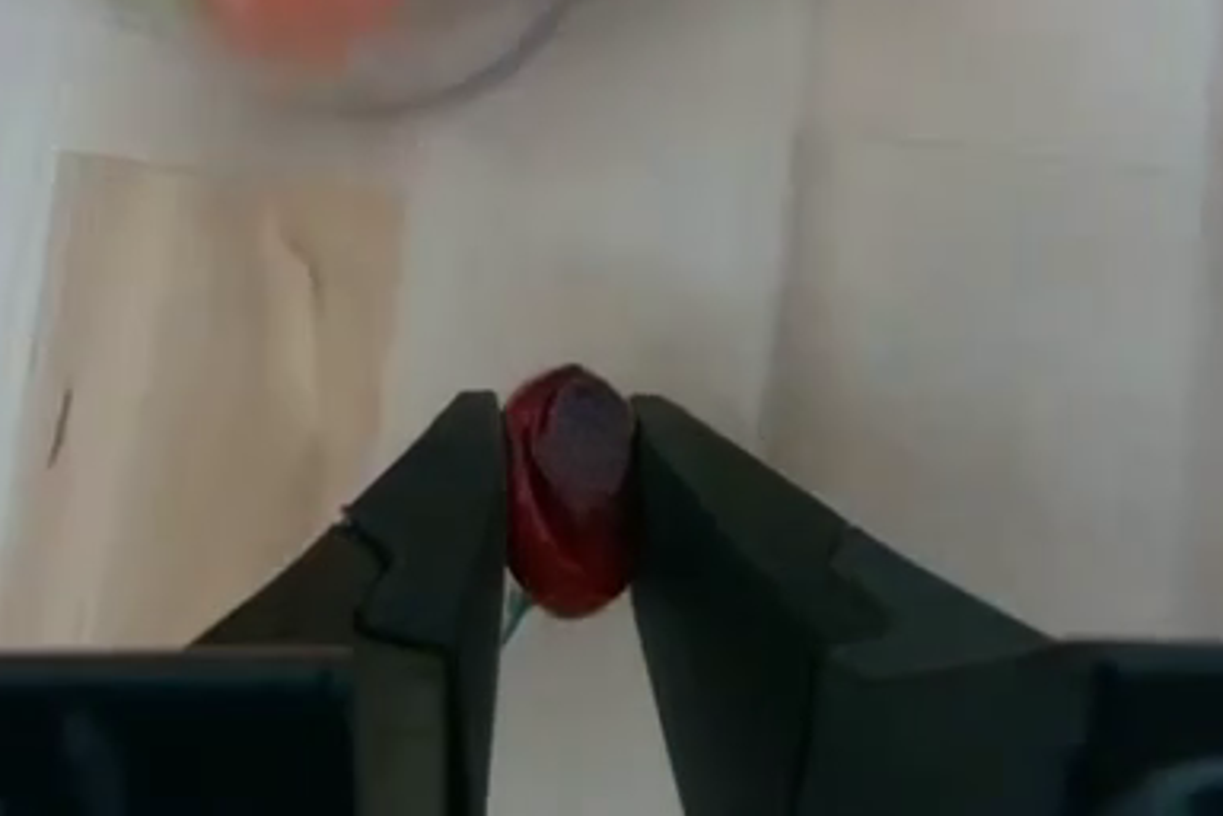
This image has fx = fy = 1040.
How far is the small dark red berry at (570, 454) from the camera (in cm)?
10.3
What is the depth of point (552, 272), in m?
0.122
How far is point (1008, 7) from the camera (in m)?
0.121
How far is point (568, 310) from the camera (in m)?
0.122
